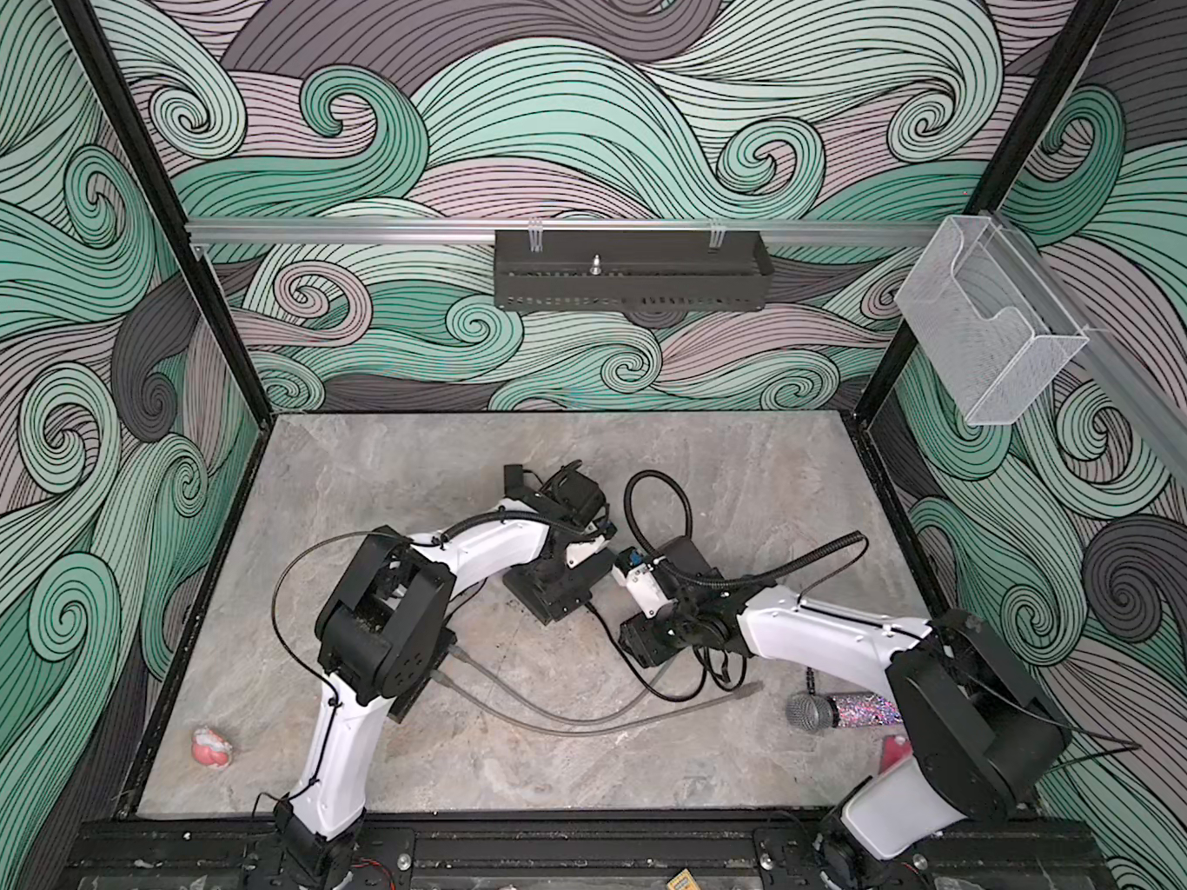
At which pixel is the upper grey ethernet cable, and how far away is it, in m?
(515, 692), 0.886 m
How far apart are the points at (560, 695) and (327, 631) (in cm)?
42.8
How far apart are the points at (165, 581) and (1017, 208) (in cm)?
136.5
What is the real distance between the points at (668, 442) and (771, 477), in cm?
19.6
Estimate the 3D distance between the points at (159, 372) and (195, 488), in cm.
20.1
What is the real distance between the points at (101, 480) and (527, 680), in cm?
63.0
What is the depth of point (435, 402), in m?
1.257
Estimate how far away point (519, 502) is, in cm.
72.2
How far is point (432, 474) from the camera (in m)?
1.159
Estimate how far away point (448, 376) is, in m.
1.236
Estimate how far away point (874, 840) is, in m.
0.616
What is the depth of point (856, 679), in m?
0.537
